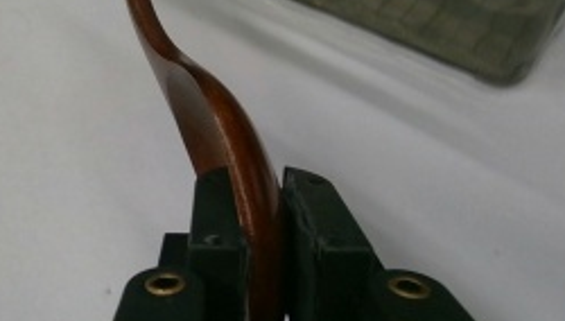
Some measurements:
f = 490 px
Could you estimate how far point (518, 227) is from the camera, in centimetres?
It's roughly 15.6 cm from the lens.
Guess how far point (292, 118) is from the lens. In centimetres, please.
18.0 cm or so.
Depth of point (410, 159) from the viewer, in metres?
0.169 m.
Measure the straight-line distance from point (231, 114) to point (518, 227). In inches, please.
Estimated: 4.0 in.
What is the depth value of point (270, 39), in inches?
Looks like 7.9 in.
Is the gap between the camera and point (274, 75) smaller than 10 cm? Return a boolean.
False
